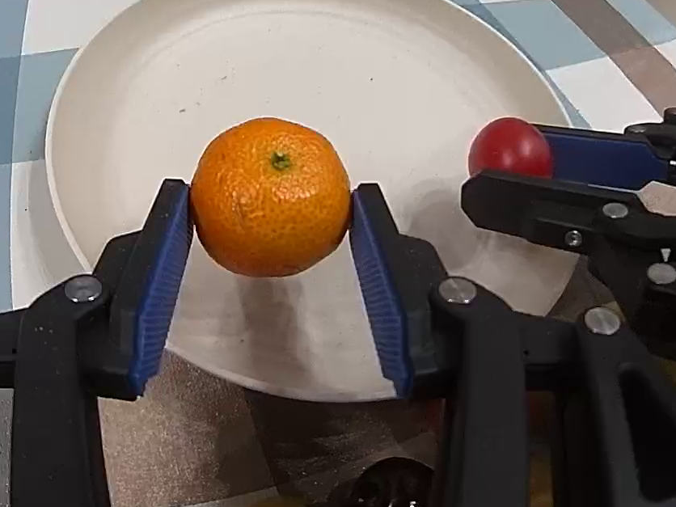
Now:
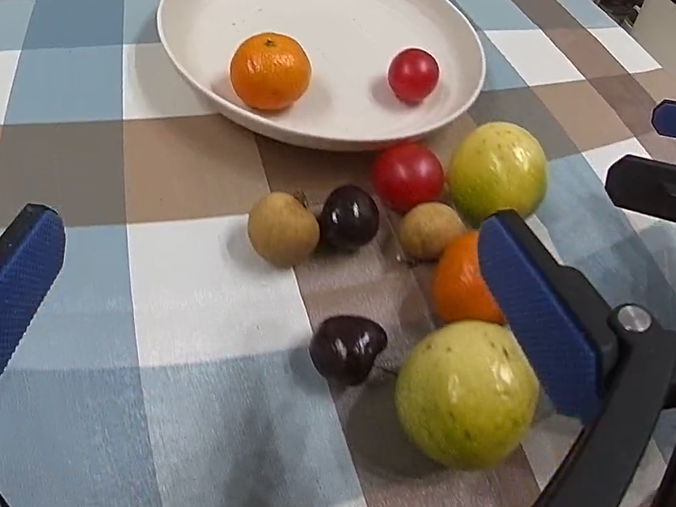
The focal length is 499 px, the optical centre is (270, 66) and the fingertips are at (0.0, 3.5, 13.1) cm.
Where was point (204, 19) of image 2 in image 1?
[133, 104]
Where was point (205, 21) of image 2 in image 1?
[136, 109]
